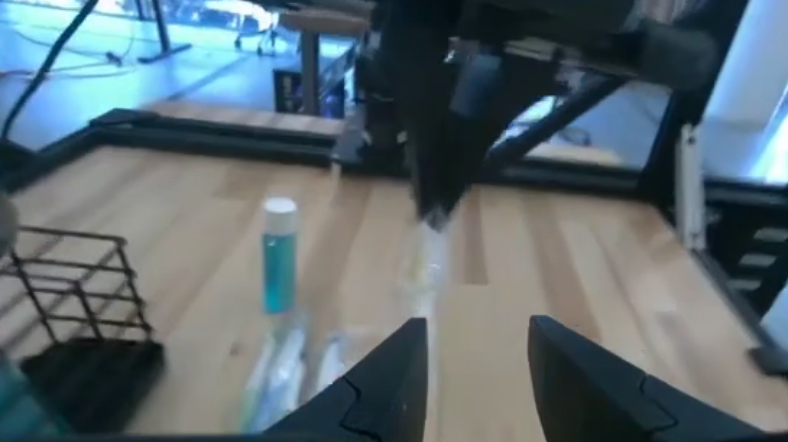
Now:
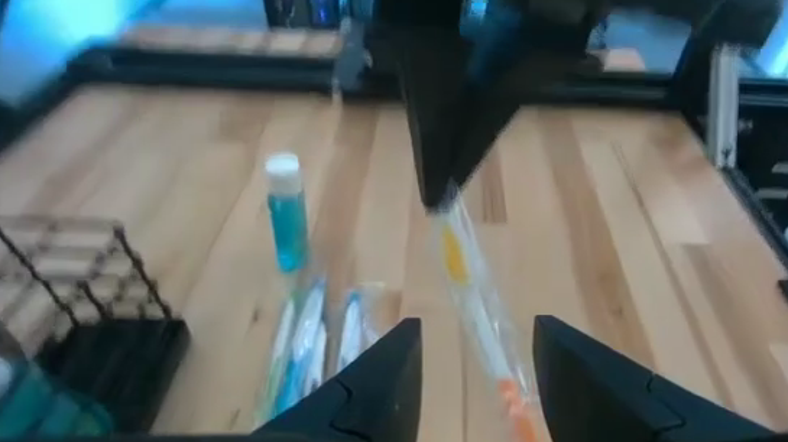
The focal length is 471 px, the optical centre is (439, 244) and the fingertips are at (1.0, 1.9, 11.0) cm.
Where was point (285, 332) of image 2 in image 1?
[262, 367]
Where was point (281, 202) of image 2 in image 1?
[275, 240]
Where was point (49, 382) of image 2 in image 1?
[20, 381]
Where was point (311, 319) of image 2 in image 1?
[290, 357]
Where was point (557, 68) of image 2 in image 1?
[528, 89]
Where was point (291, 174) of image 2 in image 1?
[288, 213]
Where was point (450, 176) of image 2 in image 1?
[439, 202]
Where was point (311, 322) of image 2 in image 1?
[289, 359]
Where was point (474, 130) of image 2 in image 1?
[462, 160]
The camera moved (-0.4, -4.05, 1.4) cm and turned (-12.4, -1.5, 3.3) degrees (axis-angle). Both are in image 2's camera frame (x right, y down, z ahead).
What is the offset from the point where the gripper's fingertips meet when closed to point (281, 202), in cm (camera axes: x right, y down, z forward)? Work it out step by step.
Match in image 1: (275, 240)
Lens distortion: small
Corrected for the turn = (275, 240) rotated by (12.4, 1.5, -3.3) degrees = (282, 146)
Disparity in y = 146 − 202 = -56 px
Pixels from centre = 146 − 244 = -98 px
Depth = (focal length × move down − pixels from centre × move ahead) ÷ disparity = (471 × (-4.05) − (-98) × 1.4) ÷ (-56) = (-1907.55 − (-137.2)) ÷ (-56) = -1770.35 ÷ (-56) = 31.6 cm
Right of the camera = (x − centre x) × depth ÷ focal length = (281 − 439) × 31.6 ÷ 471 = -10.6 cm
Down from the camera = (y − centre y) × depth ÷ focal length = (202 − 244) × 31.6 ÷ 471 = -2.8 cm
Offset = (right, down, depth) − fingertips = (-10.6, -2.8, 31.6) − (1.0, 1.9, 11.0) = (-11.6, -4.7, 20.6) cm
If I closed now, would that point be between the fingertips? no
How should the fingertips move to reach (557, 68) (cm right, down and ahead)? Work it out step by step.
Match in image 1: (528, 89)
Lens distortion: small
Corrected for the turn = (528, 89) rotated by (12.4, 1.5, -3.3) degrees = (538, -42)
Disparity in y = -42 − 68 = -110 px
Pixels from centre = -42 − 244 = -286 px
Depth = (focal length × move down − pixels from centre × move ahead) ÷ disparity = (471 × (-4.05) − (-286) × 1.4) ÷ (-110) = (-1907.55 − (-400.4)) ÷ (-110) = -1507.15 ÷ (-110) = 13.7 cm
Right of the camera = (x − centre x) × depth ÷ focal length = (557 − 439) × 13.7 ÷ 471 = 3.4 cm
Down from the camera = (y − centre y) × depth ÷ focal length = (68 − 244) × 13.7 ÷ 471 = -5.1 cm
Offset = (right, down, depth) − fingertips = (3.4, -5.1, 13.7) − (1.0, 1.9, 11.0) = (2.4, -7.0, 2.7) cm
If I closed now, would that point be between the fingertips? no
